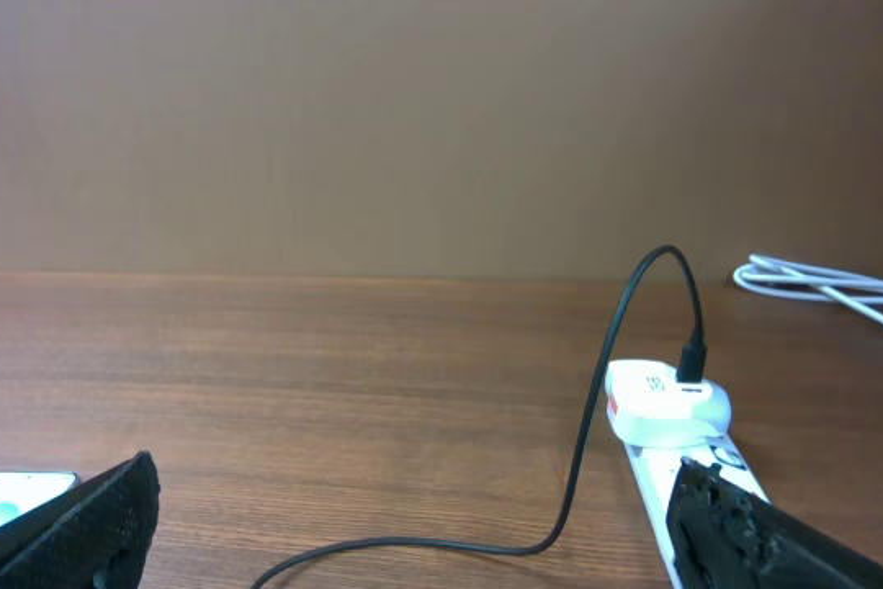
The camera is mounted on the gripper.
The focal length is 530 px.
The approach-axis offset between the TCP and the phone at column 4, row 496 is 0.175 metres.
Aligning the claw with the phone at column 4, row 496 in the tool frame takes 0.261 metres left and 0.184 metres down.
